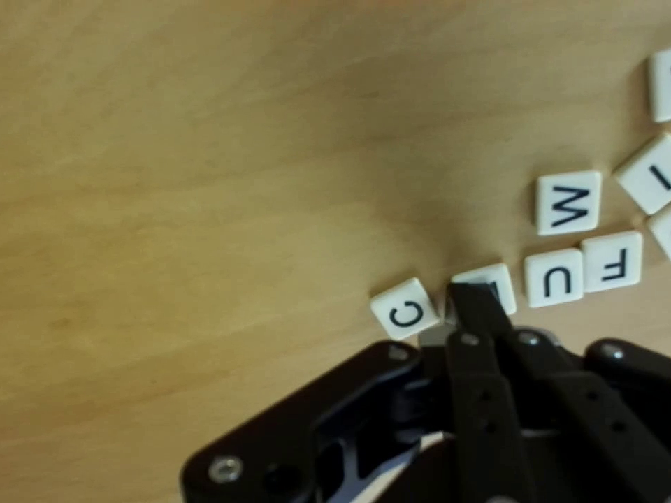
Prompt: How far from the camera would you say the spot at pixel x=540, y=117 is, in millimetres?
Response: 142

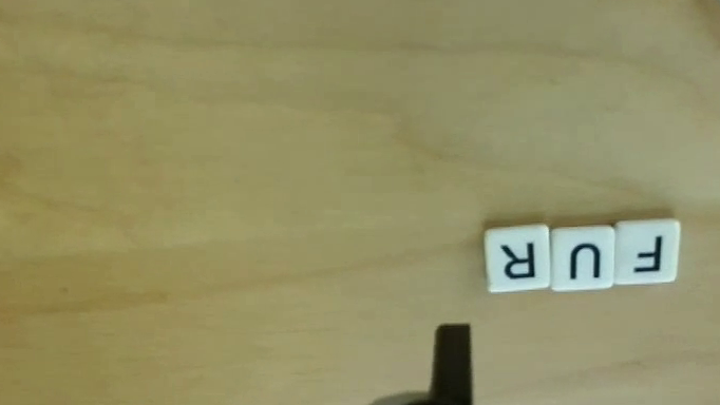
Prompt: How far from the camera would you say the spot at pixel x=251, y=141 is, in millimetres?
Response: 218

